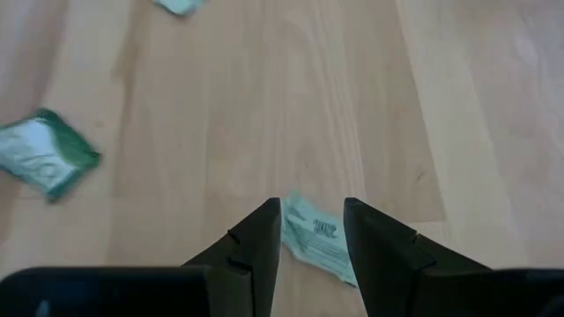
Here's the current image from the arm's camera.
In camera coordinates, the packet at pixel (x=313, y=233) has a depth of 151 mm.
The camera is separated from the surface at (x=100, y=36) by 181 mm.
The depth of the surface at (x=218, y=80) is 180 mm.
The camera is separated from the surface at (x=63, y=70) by 169 mm.
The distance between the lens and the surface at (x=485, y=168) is 181 mm.
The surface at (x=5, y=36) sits 173 mm from the camera.
